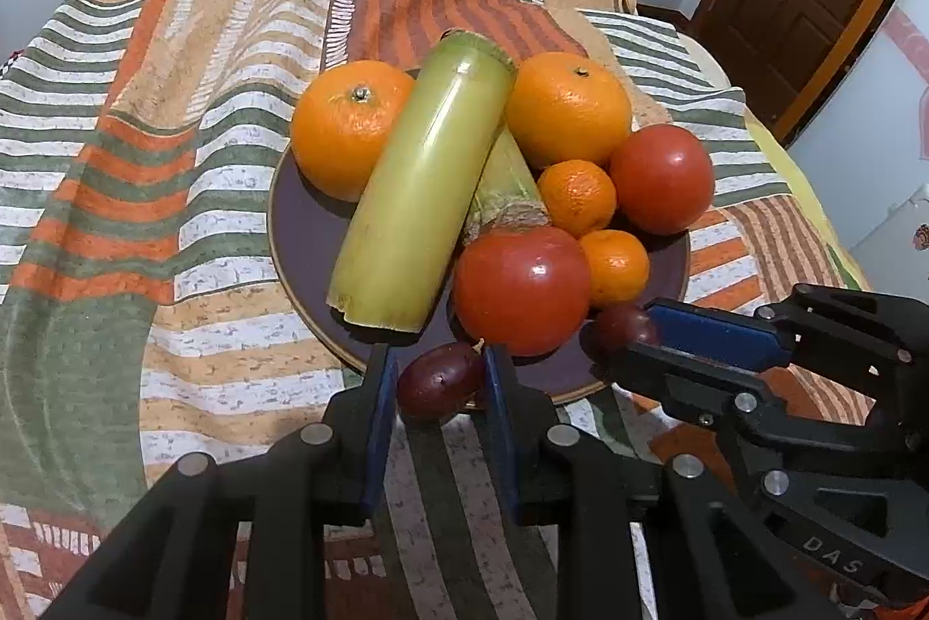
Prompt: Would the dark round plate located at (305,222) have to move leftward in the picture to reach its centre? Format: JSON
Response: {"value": "no"}

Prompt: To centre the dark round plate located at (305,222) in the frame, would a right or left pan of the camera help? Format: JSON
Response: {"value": "left"}

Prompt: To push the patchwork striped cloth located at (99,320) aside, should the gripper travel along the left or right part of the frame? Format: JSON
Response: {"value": "left"}

